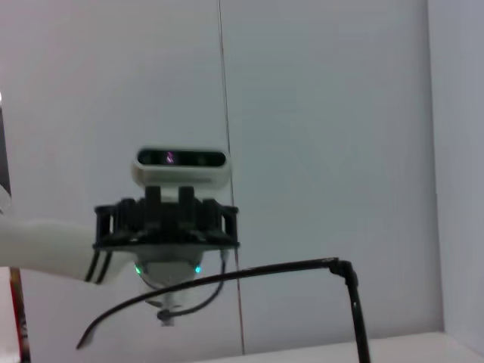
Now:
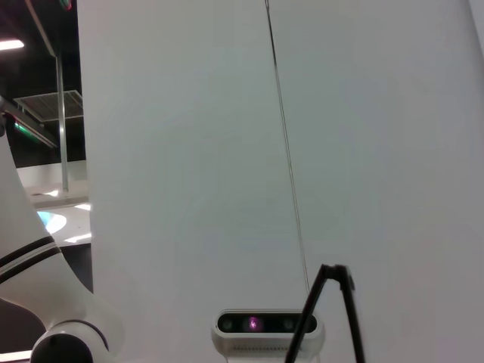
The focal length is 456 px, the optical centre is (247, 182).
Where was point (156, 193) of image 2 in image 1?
[73, 61]
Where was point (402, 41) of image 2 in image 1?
out of view
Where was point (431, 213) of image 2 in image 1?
[349, 102]
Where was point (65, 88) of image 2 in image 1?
out of view
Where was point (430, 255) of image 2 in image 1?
[343, 142]
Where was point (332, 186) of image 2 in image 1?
[260, 69]
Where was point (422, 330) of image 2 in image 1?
[327, 207]
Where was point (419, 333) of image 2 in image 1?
[324, 210]
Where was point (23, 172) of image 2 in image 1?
out of view
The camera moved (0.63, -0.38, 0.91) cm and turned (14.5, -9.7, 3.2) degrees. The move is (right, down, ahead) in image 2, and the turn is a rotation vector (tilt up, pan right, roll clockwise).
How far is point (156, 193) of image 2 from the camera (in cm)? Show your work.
Same point in image 1: (73, 61)
Lens distortion: small
Corrected for the turn = (73, 61) rotated by (-14.5, 9.7, -3.2) degrees = (158, 189)
Shift in y = 189 - 193 = -4 px, too small to triangulate
Estimated depth ≈ 87.8 cm
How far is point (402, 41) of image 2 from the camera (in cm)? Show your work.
Same point in image 1: out of view, so can't triangulate
Estimated depth ≈ 86.2 cm
